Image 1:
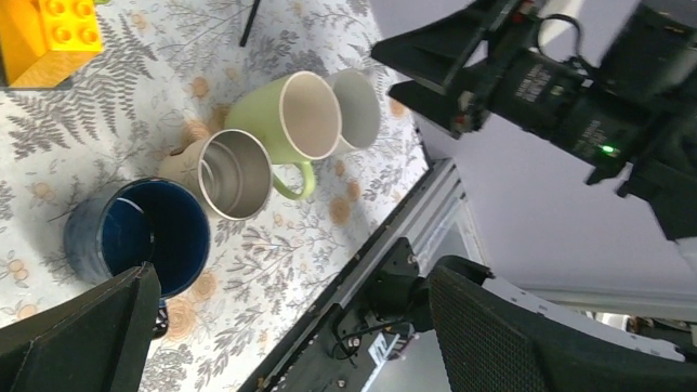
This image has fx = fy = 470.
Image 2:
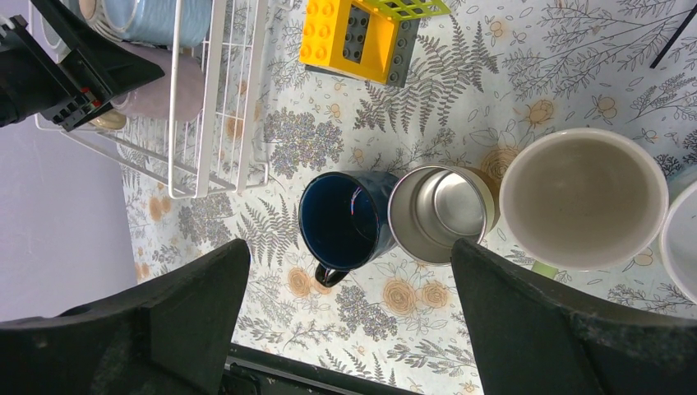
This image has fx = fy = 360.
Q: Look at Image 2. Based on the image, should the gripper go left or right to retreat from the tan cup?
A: left
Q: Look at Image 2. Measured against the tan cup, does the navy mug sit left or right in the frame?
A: left
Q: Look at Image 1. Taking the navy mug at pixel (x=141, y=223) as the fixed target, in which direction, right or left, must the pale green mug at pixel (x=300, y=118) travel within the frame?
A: left
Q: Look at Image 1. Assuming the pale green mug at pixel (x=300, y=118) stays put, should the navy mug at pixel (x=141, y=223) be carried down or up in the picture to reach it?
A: up
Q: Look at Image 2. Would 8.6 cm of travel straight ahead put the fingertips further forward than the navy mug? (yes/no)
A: no
